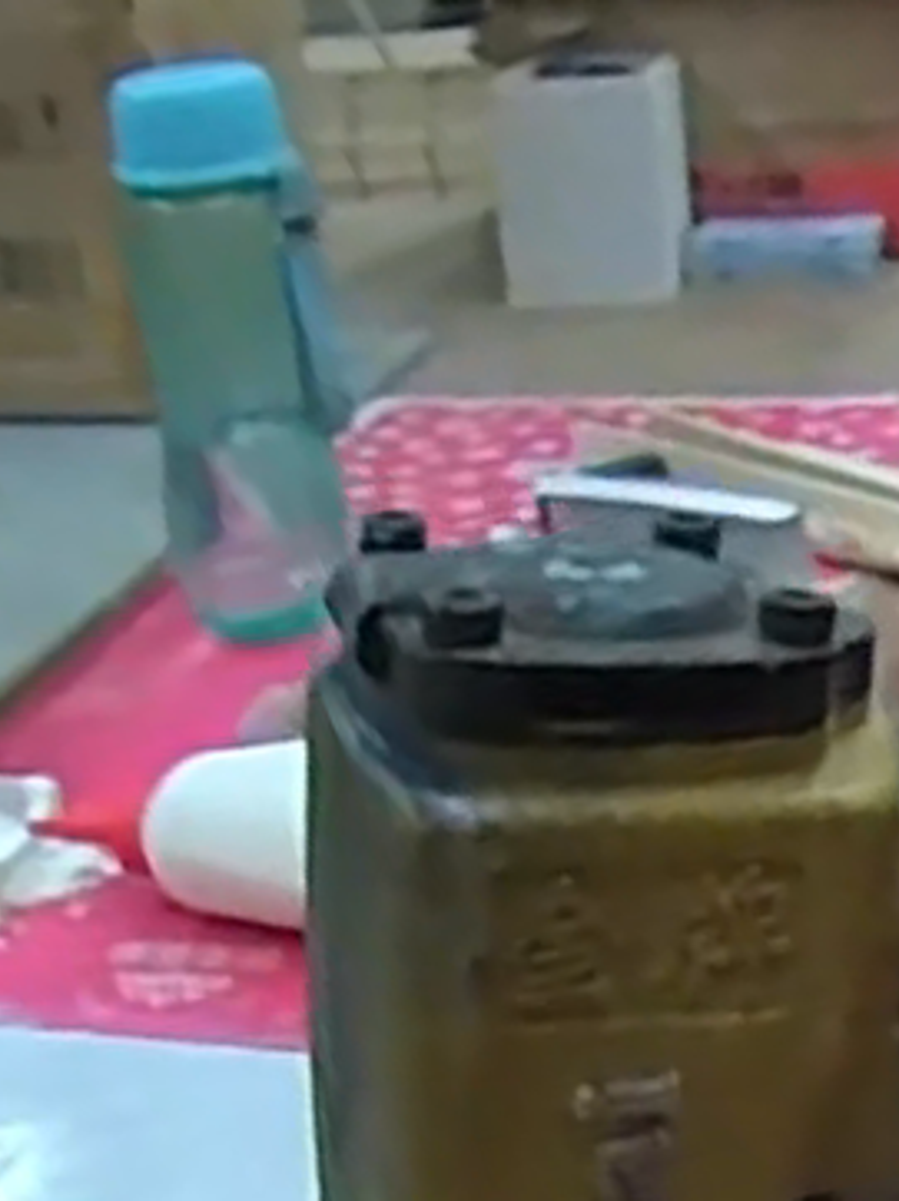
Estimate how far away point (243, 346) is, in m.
0.874
